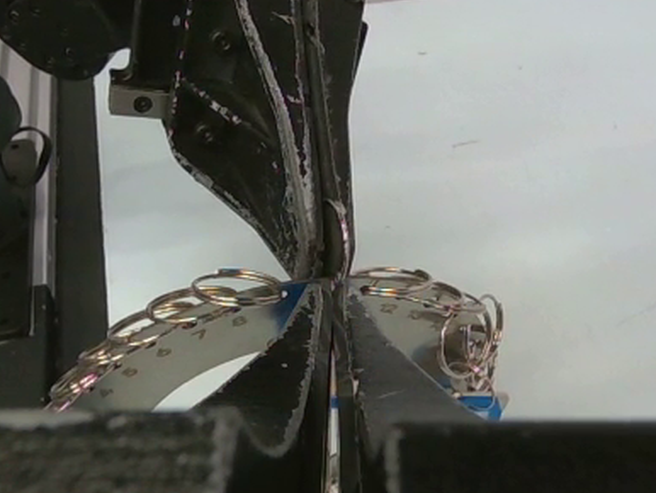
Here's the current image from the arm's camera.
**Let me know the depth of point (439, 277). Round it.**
49 centimeters

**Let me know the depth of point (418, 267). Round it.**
50 centimeters

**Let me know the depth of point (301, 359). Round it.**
10 centimeters

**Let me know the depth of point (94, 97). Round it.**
63 centimeters

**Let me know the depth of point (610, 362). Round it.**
45 centimeters

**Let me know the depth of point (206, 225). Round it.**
52 centimeters

